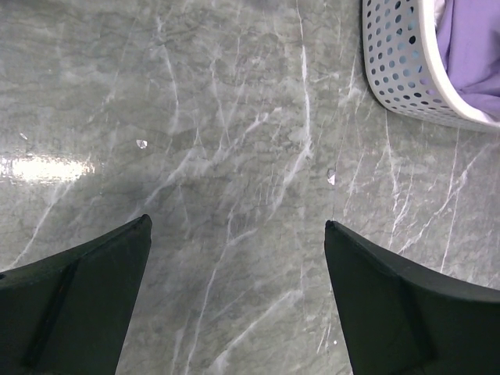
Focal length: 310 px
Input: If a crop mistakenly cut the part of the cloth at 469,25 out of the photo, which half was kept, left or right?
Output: left
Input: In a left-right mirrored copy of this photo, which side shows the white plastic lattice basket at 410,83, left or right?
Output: left
